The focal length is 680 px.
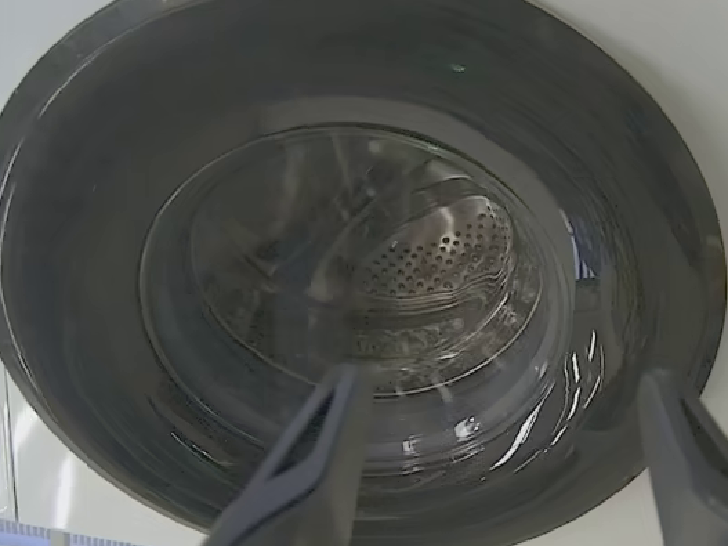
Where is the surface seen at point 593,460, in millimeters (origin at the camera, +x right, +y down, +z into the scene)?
(169, 140, 489)

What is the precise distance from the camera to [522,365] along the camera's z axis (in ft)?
1.644

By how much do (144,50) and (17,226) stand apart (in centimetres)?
13.8

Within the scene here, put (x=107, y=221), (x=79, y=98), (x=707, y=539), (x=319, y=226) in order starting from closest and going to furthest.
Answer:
(x=707, y=539) < (x=79, y=98) < (x=107, y=221) < (x=319, y=226)

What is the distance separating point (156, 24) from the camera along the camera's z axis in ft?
1.112

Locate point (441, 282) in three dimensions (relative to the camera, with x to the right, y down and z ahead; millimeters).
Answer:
(60, 8, 528)

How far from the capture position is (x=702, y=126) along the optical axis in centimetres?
38.2

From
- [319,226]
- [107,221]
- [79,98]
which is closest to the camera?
[79,98]

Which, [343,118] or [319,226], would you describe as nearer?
[343,118]

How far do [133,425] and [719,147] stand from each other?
435mm

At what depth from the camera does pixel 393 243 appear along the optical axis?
520 millimetres

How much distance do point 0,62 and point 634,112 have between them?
33.9 cm

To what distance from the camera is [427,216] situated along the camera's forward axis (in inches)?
19.78

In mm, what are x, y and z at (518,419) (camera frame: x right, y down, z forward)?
(114, 109, 500)

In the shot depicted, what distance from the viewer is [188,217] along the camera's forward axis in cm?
46.6

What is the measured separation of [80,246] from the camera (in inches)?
17.45

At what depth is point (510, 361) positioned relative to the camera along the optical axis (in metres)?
0.515

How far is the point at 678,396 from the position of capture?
0.296 feet

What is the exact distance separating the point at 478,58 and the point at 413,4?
1.62 inches

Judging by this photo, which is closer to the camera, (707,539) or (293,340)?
(707,539)

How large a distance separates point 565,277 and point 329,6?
0.714 feet

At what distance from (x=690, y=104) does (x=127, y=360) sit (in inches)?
15.86

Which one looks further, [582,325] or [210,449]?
[210,449]
